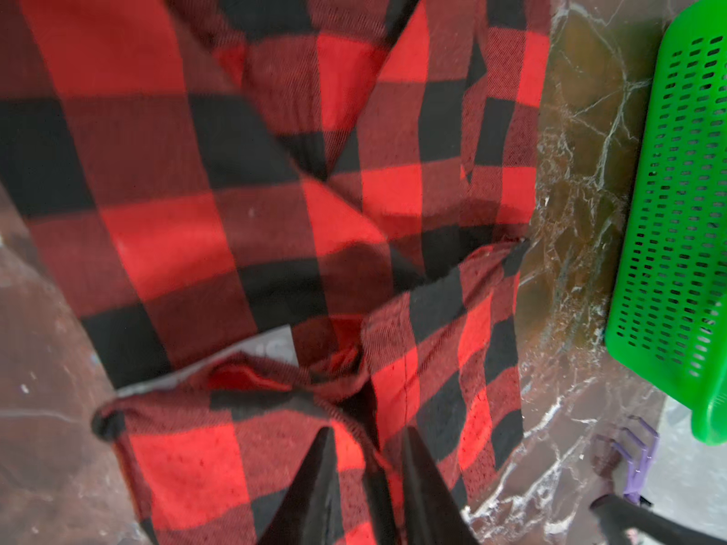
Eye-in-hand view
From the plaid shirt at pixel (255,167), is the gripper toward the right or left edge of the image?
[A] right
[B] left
A
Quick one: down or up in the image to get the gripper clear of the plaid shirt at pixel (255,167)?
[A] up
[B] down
B
